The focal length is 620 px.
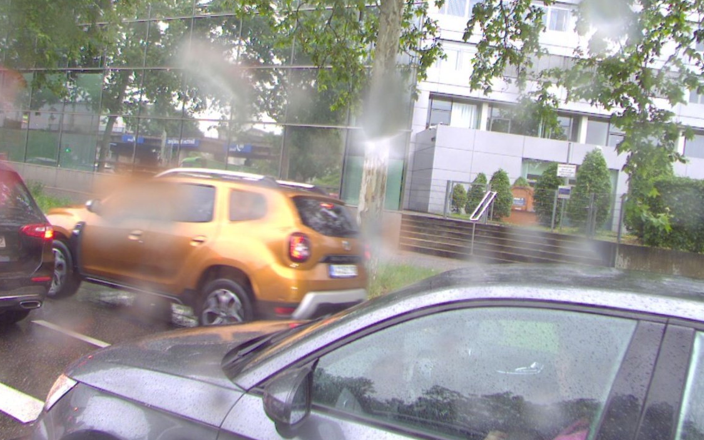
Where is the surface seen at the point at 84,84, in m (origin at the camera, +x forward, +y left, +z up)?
(35.10, 15.52, 7.55)

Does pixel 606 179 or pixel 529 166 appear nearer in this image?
pixel 606 179

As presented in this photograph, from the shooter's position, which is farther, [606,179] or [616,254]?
[606,179]

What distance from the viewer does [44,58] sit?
17895mm

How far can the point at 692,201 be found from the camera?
15720 millimetres

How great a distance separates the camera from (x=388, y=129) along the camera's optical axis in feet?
32.3

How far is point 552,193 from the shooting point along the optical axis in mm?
23379

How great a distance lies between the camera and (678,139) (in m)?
8.80

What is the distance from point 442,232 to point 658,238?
20.0ft

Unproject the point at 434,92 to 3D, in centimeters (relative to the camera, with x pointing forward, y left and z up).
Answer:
(4357, -581, 868)

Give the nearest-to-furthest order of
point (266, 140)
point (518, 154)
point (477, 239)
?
1. point (477, 239)
2. point (266, 140)
3. point (518, 154)

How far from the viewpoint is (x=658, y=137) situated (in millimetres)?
8628

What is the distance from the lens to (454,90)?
43.7 m

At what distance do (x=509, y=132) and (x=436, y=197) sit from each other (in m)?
11.2

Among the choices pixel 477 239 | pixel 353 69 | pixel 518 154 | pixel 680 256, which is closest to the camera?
pixel 353 69

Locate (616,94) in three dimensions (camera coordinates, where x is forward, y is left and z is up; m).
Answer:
(8.99, -3.81, 1.75)

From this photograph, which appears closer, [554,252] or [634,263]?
[634,263]

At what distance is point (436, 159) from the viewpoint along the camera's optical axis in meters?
37.7

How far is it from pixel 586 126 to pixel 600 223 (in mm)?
27615

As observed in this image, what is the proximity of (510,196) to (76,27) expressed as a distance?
65.5 ft

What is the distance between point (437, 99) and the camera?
45.0 meters

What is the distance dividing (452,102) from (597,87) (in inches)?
1460

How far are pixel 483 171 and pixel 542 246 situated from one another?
20.4m
